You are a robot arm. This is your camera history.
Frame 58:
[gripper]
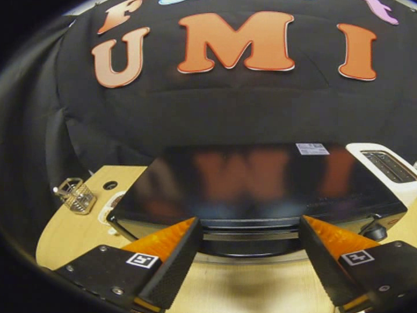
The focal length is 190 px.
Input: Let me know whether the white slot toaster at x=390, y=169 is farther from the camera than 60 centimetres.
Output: No
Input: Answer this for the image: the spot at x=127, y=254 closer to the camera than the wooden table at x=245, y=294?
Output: Yes
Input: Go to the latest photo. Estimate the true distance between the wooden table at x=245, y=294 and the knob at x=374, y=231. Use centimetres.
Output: ~22.6 centimetres
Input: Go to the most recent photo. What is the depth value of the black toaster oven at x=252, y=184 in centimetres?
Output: The camera is 21.6 centimetres from the black toaster oven at x=252, y=184.
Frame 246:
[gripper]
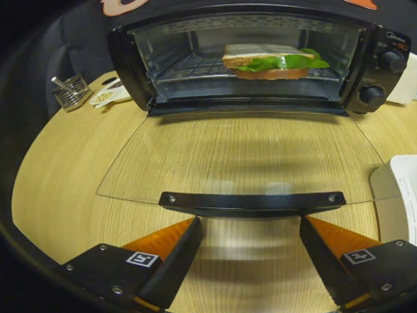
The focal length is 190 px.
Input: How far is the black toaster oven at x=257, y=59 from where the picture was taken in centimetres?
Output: It's about 17.6 centimetres away.
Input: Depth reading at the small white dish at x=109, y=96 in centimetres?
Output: The camera is 39.7 centimetres from the small white dish at x=109, y=96.
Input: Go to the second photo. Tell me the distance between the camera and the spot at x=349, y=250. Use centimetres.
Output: Around 7.1 centimetres.
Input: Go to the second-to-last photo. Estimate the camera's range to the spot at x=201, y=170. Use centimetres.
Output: Maybe 26.1 centimetres.
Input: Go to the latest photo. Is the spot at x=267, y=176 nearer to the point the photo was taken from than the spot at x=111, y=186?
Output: Yes
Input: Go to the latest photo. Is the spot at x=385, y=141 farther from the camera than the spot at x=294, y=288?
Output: Yes
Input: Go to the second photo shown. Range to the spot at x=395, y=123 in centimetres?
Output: 20.5 centimetres.
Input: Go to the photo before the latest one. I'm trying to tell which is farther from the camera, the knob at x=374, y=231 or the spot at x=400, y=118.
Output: The spot at x=400, y=118 is the farther one.
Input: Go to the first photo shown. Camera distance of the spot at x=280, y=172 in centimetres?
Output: The depth is 23.0 centimetres.
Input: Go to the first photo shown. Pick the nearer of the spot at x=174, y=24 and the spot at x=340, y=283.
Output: The closer one is the spot at x=340, y=283.
